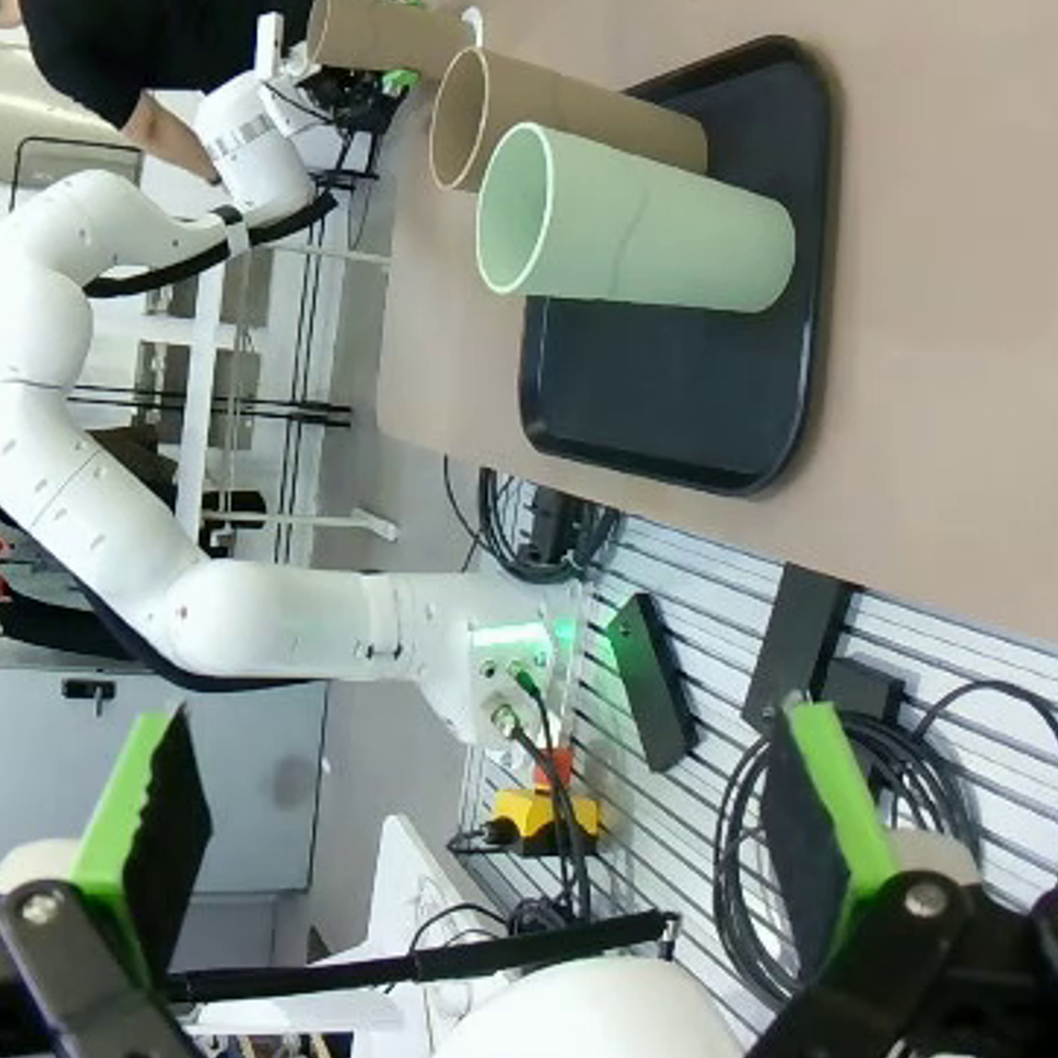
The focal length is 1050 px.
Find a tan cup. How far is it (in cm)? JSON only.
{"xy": [495, 94], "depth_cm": 55.7}
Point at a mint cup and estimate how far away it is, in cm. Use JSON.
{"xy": [585, 220], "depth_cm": 48.3}
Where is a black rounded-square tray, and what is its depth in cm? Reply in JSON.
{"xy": [685, 396], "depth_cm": 63.7}
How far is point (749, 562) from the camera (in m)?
0.794
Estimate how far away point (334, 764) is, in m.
4.289
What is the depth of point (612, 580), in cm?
97.7
